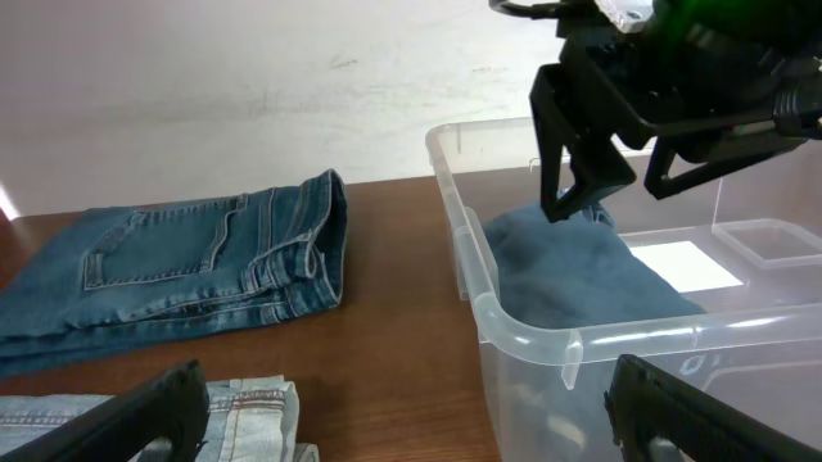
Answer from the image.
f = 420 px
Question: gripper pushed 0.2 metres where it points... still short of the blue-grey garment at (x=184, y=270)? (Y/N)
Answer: Y

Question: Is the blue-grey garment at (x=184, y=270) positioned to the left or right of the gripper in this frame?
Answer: left

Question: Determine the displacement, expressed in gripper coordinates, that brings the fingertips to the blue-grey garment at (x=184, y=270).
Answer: left by 0.213 metres, then down by 0.130 metres, then forward by 0.260 metres

